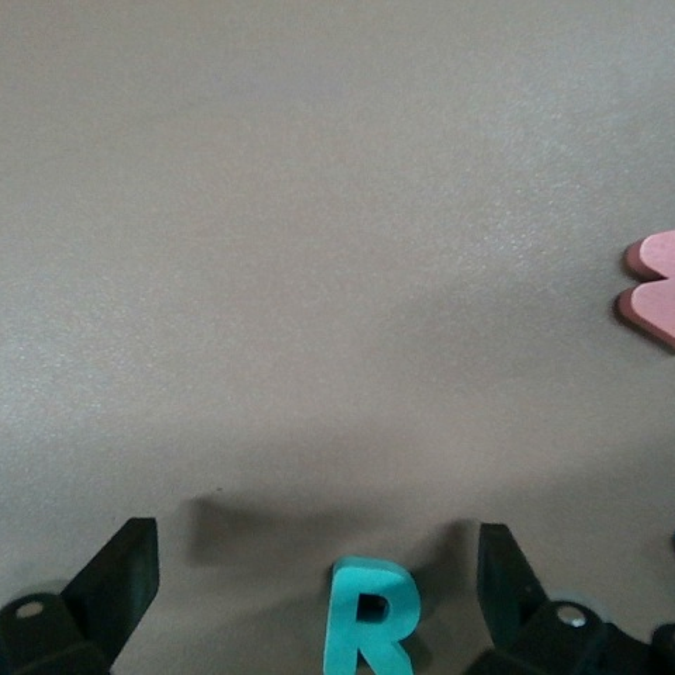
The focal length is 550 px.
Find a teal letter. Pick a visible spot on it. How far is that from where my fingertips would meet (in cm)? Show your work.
Where the fingertips would meet: pixel (318, 549), depth: about 16.4 cm
Teal letter: pixel (353, 633), depth: about 14.9 cm
Forward = object depth - fingertip depth = 14.9 - 16.4 = -1.5 cm
Right of the fingertips: about 1.0 cm
Down from the fingertips: about 1.8 cm
Distance = sqrt(forward^2 + right^2 + down^2) = sqrt((-1.5)^2 + 1.0^2 + 1.8^2) = 2.5 cm
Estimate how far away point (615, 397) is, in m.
0.16
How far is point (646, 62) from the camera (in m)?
0.16
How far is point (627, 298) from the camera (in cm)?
15.5
